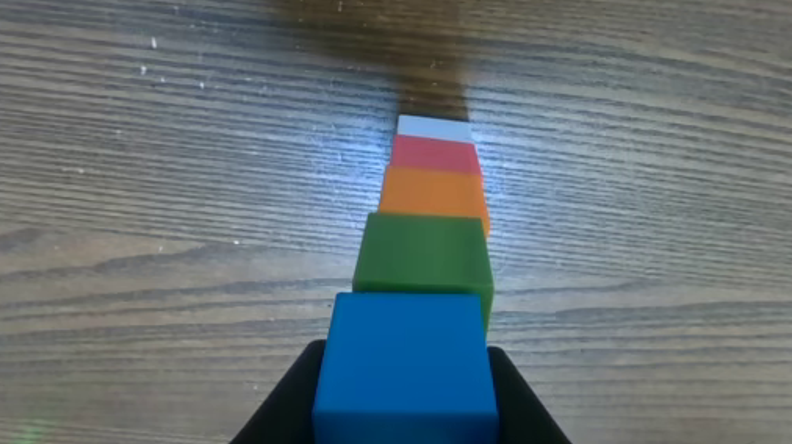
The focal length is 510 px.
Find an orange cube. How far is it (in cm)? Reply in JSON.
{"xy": [421, 193], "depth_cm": 12.3}
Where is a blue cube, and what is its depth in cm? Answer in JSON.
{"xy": [403, 415], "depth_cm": 7.0}
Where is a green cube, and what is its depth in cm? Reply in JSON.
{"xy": [424, 250], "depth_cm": 10.2}
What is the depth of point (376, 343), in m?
0.080
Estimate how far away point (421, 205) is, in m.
0.117
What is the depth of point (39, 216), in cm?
20.5
